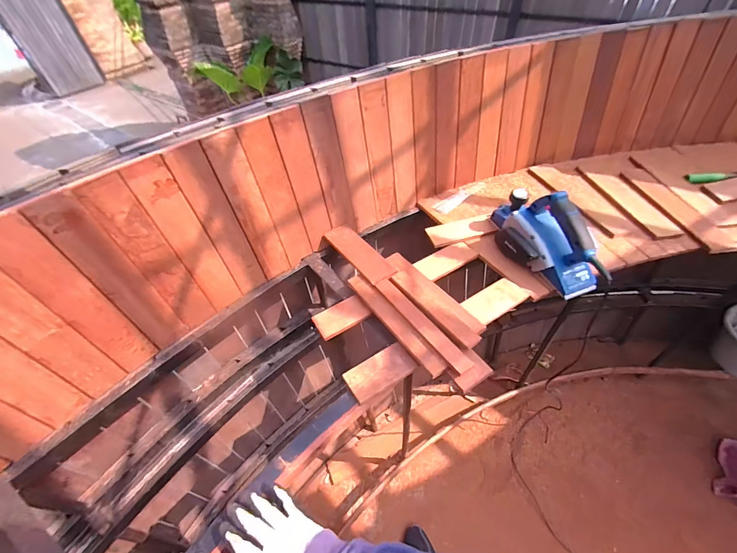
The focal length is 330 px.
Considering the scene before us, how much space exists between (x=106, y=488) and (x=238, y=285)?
508 millimetres

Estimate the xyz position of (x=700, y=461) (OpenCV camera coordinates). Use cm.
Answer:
(117.4, 65.3, 117.8)

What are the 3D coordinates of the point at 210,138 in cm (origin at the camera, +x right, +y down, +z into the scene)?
(-27.6, -24.1, 57.9)

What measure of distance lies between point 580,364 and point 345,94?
1.493 m

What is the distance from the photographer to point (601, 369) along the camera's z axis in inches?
54.96

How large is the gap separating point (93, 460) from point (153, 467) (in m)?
0.125

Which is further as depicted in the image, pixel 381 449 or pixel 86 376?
pixel 381 449

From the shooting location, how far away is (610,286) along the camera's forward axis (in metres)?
1.381

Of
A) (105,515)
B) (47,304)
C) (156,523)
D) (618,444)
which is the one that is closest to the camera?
(47,304)

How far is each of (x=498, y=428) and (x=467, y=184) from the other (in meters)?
0.943

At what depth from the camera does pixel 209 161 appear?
59.4cm

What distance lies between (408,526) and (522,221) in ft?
3.433

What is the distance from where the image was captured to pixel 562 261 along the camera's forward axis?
667 mm

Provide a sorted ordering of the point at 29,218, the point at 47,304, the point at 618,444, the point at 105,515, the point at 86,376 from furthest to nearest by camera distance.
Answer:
the point at 618,444 → the point at 105,515 → the point at 86,376 → the point at 47,304 → the point at 29,218

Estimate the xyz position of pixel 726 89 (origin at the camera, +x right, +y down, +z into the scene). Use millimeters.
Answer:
(1013, -530, 940)

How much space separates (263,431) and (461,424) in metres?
0.750

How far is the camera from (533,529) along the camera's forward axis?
1.058m

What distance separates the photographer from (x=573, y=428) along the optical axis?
4.169 ft

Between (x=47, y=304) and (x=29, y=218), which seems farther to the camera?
(x=47, y=304)

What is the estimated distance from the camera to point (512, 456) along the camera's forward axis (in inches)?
48.57

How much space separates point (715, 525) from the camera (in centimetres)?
106.6

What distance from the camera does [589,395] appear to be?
1.346 metres
